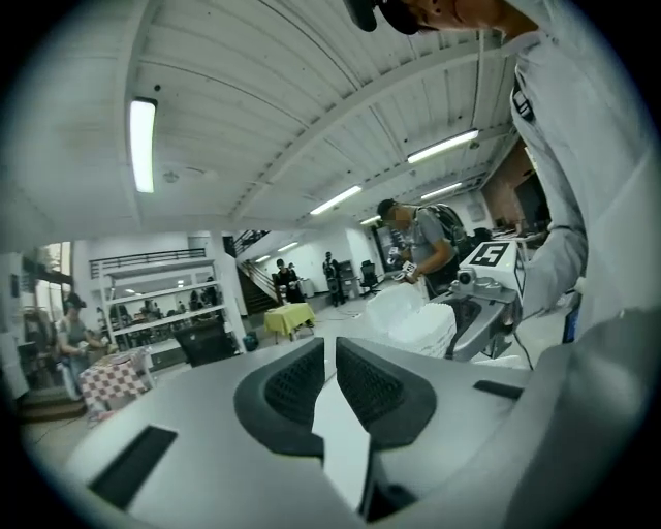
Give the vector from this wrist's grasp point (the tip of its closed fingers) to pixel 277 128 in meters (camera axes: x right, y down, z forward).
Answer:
(-0.693, -1.735, 1.505)

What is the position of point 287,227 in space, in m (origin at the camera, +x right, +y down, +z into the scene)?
(-1.342, -0.988, 4.749)

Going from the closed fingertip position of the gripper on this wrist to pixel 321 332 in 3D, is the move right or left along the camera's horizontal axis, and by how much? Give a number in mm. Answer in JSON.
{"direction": "left", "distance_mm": 204}

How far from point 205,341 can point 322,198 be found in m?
3.946

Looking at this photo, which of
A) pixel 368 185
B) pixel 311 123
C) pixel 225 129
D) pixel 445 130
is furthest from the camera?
pixel 368 185

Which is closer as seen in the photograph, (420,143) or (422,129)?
(422,129)

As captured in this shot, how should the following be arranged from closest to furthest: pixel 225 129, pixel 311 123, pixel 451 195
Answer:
pixel 225 129, pixel 311 123, pixel 451 195

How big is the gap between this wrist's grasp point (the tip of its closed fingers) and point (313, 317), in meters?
3.396

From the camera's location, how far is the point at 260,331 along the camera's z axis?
12.440 feet

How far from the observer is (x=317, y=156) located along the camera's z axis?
2404 millimetres

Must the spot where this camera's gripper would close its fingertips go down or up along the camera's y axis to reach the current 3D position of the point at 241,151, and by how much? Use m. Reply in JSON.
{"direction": "up", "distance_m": 1.568}

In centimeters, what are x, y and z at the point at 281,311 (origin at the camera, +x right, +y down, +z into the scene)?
(-92.8, 98.1, 280.5)

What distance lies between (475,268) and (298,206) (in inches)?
170.32

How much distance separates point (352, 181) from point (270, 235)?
11.650 feet

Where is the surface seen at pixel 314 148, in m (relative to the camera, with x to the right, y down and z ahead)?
(-0.259, -1.772, 2.192)

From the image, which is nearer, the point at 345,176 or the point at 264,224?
the point at 345,176

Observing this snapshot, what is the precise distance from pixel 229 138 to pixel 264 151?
547 millimetres

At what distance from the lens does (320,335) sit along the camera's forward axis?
3085mm

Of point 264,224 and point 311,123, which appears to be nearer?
point 311,123

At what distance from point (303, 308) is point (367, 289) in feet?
10.538

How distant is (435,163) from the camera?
10.765 ft

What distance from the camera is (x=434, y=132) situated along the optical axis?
2142 mm

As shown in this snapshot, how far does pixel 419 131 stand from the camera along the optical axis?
6.940 feet

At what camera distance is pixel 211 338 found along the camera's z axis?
119.7 centimetres

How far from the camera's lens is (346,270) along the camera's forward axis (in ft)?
18.197

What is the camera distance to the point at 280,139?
1.821 meters

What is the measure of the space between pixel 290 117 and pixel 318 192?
2.227 meters
